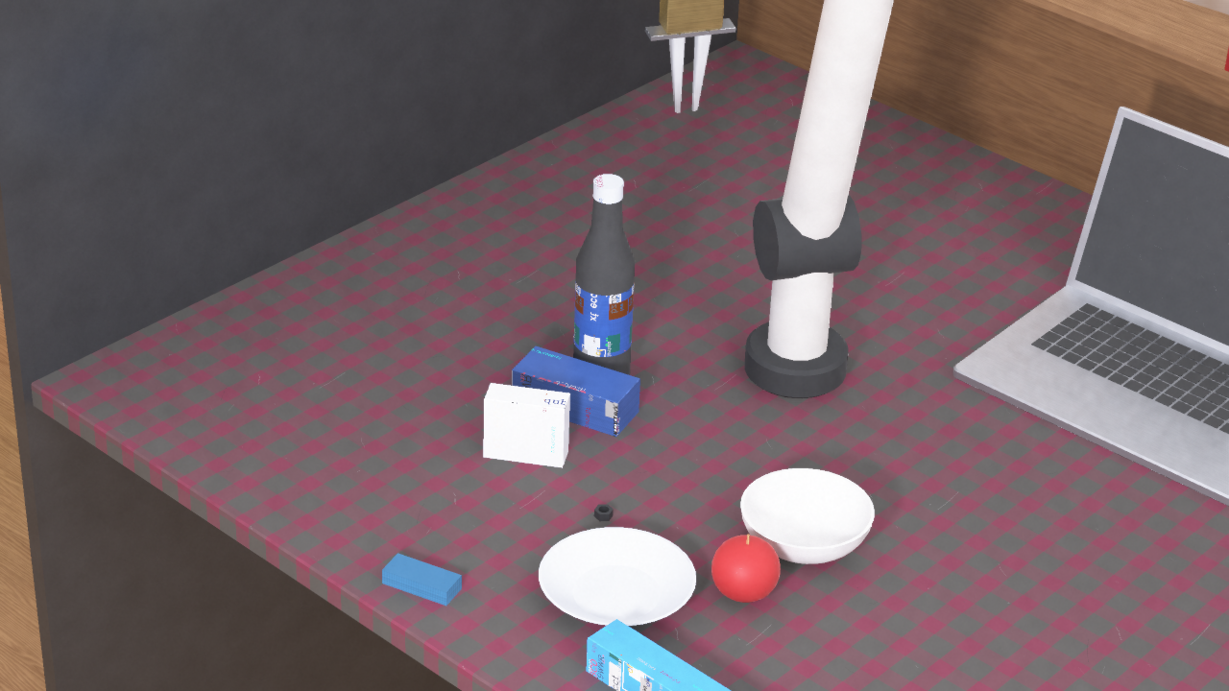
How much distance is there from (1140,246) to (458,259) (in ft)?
2.451

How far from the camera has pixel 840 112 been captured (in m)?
2.514

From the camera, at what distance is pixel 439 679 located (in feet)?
11.448

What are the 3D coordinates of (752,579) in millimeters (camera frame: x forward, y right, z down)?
(2416, 126, 214)

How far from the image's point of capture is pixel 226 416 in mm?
2672

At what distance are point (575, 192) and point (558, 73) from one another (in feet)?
0.568

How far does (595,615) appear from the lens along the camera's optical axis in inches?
95.37

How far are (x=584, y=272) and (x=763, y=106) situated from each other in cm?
67.0

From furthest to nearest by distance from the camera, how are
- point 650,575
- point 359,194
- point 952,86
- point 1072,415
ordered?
1. point 952,86
2. point 359,194
3. point 1072,415
4. point 650,575

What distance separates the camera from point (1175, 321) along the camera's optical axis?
2839mm

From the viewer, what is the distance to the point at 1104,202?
287.0 cm

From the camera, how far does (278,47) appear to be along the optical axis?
278.4cm

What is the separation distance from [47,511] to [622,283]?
669 millimetres

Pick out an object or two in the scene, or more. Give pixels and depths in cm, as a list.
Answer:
- nut (603,512): 254.5 cm
- block (421,579): 243.9 cm

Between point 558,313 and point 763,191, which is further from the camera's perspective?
point 763,191

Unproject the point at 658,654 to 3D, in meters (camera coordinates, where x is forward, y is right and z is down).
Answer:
(2.325, 0.038, 0.272)

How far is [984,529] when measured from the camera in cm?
255.8

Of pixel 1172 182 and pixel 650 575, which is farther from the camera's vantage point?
pixel 1172 182
